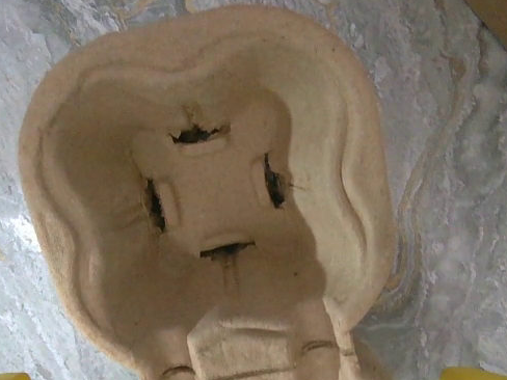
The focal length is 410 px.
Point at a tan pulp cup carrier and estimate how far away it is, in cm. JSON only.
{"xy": [204, 162], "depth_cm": 14.9}
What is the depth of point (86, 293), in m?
0.122
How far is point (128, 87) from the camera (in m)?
0.111
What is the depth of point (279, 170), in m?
0.144
